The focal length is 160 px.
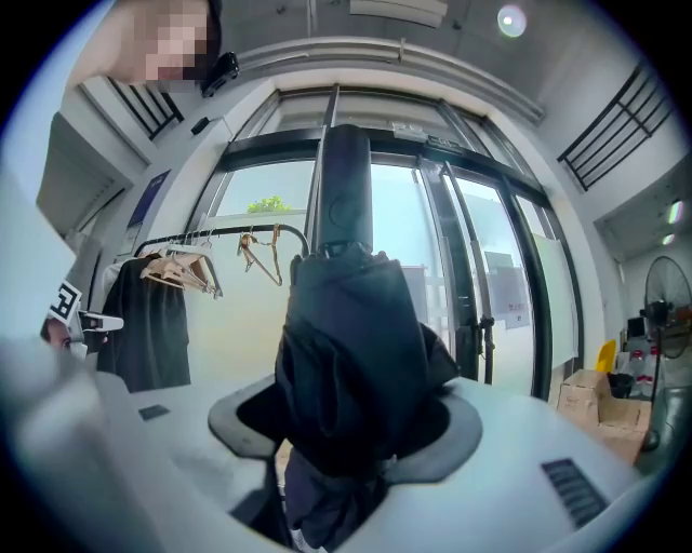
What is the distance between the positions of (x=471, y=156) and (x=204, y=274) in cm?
203.1

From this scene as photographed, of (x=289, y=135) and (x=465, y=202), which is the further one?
(x=289, y=135)

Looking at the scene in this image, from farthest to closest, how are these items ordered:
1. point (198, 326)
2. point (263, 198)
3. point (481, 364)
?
1. point (263, 198)
2. point (198, 326)
3. point (481, 364)

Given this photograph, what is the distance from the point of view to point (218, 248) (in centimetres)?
89.6

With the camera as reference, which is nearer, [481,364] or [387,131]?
[481,364]

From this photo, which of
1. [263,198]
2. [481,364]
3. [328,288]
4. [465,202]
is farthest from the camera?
[263,198]

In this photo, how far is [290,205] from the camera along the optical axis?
39.08 inches

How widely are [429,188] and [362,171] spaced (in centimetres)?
115.1

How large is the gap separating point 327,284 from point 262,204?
47.82 inches

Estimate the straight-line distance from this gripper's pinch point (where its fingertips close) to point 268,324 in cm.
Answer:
79.5

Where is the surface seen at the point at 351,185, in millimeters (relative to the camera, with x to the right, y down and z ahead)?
(3, -53, 84)

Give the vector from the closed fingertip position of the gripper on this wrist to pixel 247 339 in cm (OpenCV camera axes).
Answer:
(-51.5, 26.1, 64.6)

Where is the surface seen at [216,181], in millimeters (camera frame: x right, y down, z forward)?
(-1065, -805, 1011)

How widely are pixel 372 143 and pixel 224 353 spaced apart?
1743mm

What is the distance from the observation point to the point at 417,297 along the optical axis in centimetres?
79.5

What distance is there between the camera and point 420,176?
103.7 cm

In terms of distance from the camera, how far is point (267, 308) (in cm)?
79.7

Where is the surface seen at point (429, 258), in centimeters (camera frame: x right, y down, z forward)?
(46.4, -11.9, 85.2)

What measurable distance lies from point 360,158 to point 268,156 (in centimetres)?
149.8

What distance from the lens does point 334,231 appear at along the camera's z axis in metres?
0.085

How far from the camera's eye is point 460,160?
1.024 m

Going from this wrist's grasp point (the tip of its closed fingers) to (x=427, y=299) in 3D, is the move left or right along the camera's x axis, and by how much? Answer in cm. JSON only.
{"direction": "right", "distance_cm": 42.5}

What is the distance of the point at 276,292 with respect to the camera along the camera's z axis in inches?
32.30

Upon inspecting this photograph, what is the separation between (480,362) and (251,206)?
1.713 meters

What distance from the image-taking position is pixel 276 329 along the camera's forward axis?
768 mm

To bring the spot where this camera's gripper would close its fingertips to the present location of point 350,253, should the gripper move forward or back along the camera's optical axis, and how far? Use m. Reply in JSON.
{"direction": "back", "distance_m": 0.027}
